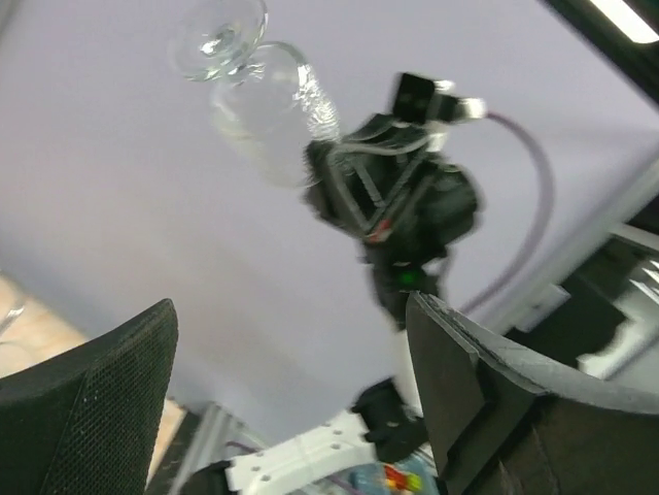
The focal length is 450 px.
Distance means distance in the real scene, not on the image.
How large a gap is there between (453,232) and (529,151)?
0.420 m

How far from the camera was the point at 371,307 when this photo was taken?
85.7 cm

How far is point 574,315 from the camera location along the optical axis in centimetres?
89.9

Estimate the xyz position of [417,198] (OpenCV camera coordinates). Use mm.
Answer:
(71, -40, 368)

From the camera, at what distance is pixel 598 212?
791mm

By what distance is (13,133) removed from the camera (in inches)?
30.75

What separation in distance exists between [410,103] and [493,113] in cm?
42.3

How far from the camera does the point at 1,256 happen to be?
2.782 feet

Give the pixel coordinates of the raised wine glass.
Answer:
(266, 98)

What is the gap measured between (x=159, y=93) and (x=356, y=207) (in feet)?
1.909

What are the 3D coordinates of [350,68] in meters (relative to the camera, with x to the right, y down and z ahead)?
(0.033, -0.295, 0.737)

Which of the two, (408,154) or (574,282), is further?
(574,282)

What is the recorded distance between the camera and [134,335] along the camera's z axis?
0.336 feet

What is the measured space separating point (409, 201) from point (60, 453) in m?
0.321

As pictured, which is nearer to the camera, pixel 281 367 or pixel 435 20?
pixel 435 20

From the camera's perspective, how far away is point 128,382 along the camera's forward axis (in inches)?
3.81

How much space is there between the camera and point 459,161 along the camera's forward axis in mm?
774

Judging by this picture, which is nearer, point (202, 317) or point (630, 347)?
point (202, 317)
